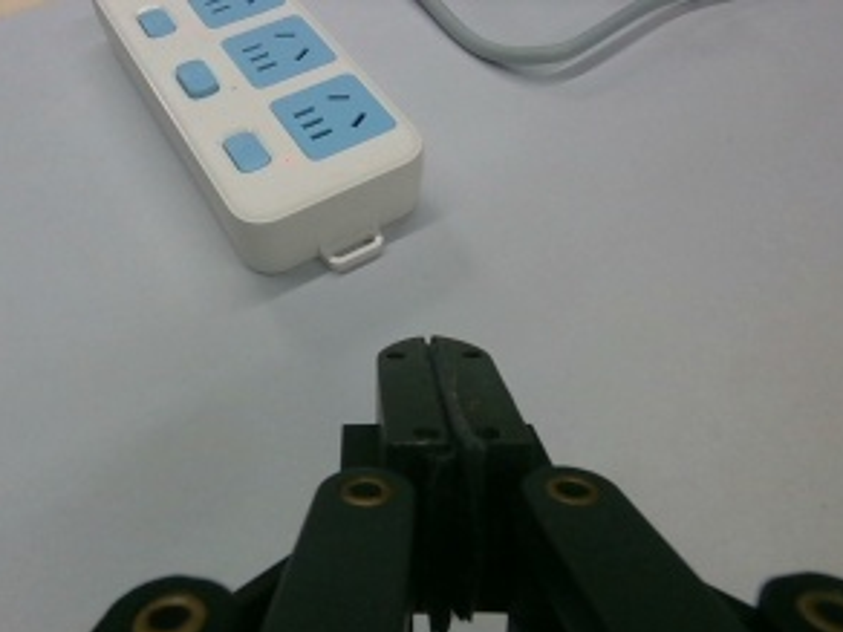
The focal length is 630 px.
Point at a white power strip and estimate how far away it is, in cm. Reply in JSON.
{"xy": [290, 137], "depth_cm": 21.2}
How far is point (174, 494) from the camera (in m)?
0.181
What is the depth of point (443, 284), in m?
0.219
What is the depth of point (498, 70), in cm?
27.8
